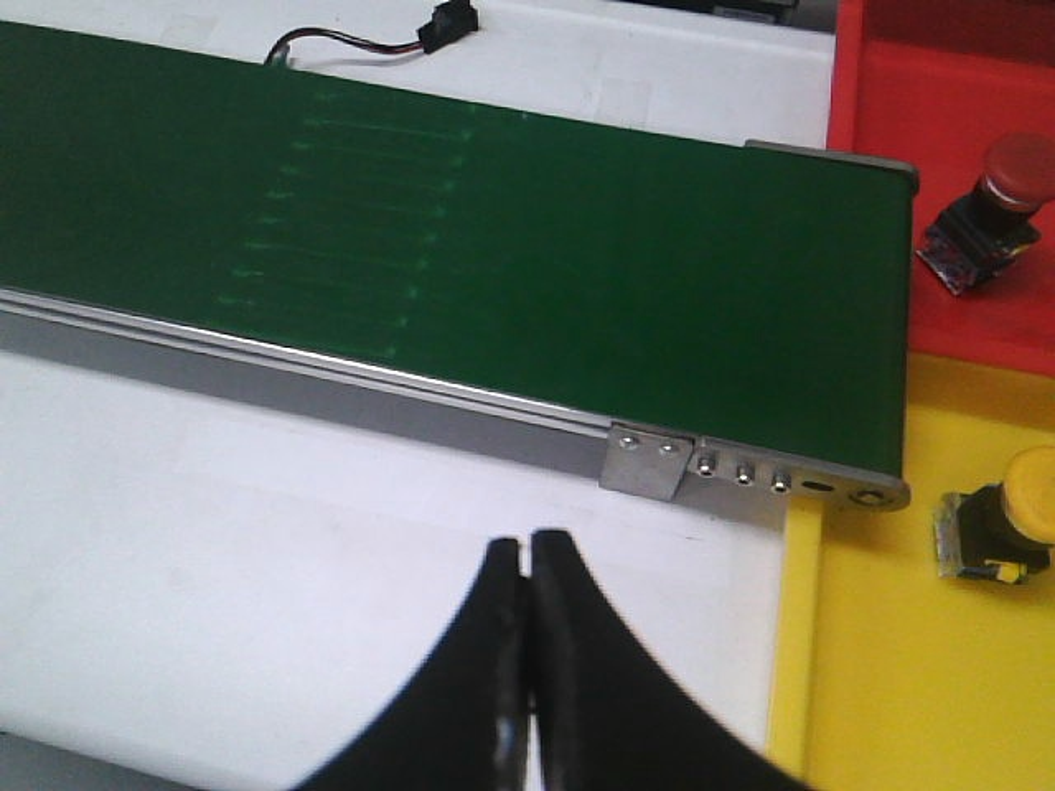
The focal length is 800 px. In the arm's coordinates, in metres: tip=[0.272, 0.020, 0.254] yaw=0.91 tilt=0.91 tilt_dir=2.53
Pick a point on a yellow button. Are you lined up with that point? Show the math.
Yellow button: at (1031, 470)
Spot straight below the gripper: (582, 769)
Gap right in the picture ≈ 0.169 m
Gap up in the picture ≈ 0.086 m
Picture right, in the arm's axes = (cos(yaw), sin(yaw)) = (cos(0.91), sin(0.91)) = (0.614, 0.790)
Picture up, in the arm's axes = (-sin(yaw), cos(yaw)) = (-0.790, 0.614)
Move = gap right * picture right + gap up * picture up = 0.169 * (0.614, 0.790) + 0.086 * (-0.790, 0.614) = (0.036, 0.186) m
New position = tip + move = (0.272, 0.020) + (0.036, 0.186) = (0.308, 0.206) m
Distance to move = sqrt(0.036^2 + 0.186^2) = 0.189 m
Lined up (within 0.02 m)? 0.189 >= 0.02, so no
